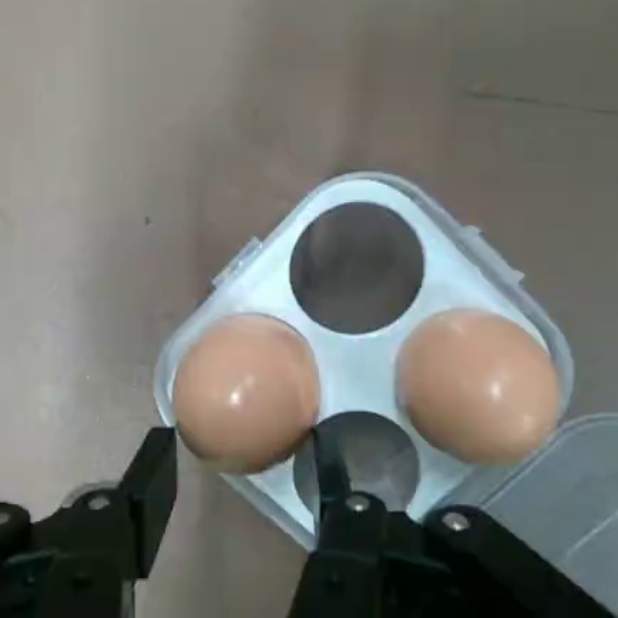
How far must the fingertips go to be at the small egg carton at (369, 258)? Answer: Roughly 8.1 cm
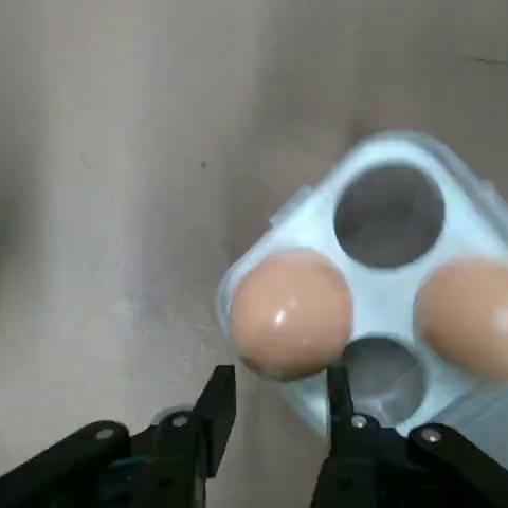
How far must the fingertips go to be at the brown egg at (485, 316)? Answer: Roughly 7.8 cm
